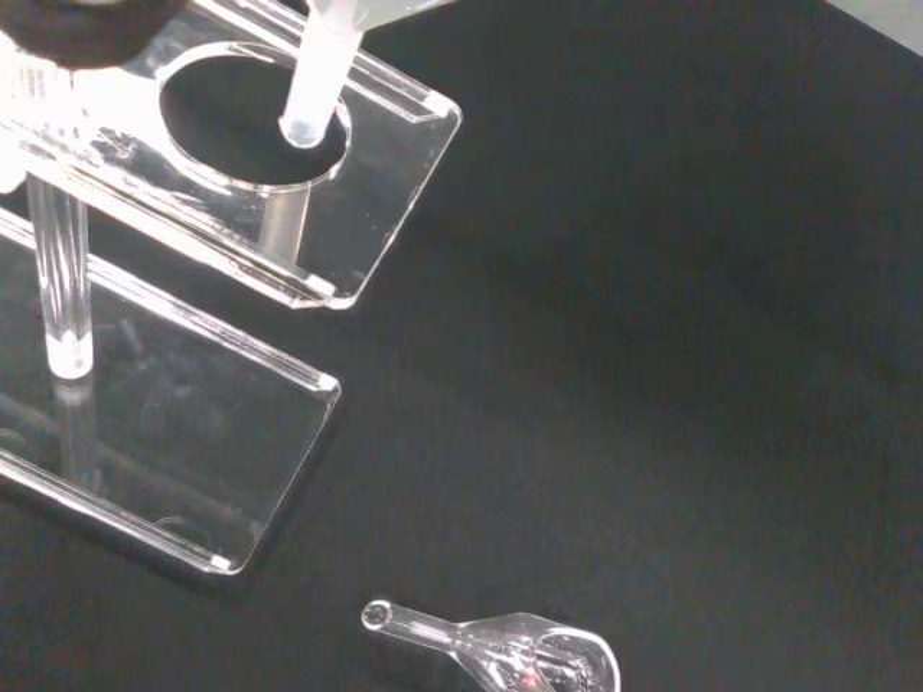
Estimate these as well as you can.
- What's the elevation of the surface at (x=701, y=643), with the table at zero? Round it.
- 0 centimeters.
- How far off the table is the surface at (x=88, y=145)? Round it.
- 18 centimeters.
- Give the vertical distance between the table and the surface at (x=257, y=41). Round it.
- 18 centimeters.
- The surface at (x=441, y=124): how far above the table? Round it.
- 18 centimeters.
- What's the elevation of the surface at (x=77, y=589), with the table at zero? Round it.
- 0 centimeters.
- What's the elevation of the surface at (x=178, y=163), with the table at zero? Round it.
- 18 centimeters.
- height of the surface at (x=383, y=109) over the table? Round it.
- 18 centimeters.
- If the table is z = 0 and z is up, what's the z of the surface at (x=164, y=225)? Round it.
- 18 centimeters.
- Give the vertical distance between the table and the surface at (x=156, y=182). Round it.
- 18 centimeters.
